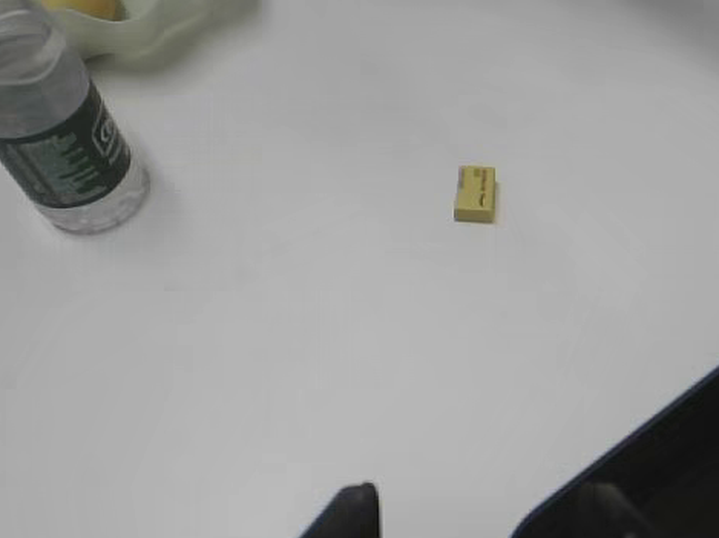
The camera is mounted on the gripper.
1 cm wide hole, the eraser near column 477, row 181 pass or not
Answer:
Nope
